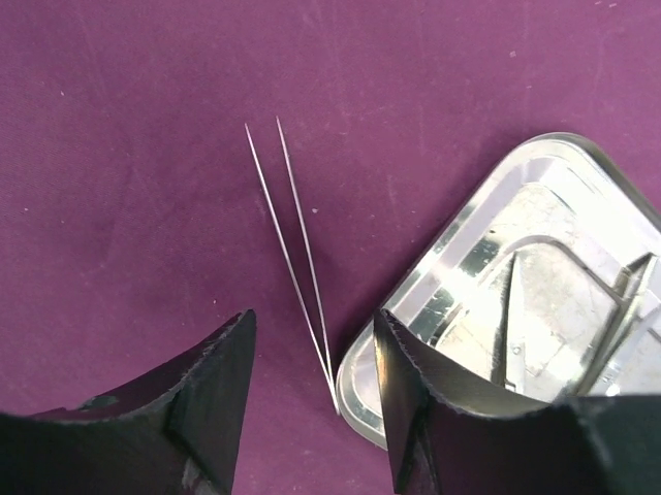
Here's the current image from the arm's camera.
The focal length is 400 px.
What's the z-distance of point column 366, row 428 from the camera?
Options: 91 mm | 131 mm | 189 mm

189 mm

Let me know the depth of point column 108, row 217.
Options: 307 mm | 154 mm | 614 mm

154 mm

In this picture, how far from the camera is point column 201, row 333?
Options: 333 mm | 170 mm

170 mm

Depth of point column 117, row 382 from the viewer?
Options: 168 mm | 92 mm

168 mm

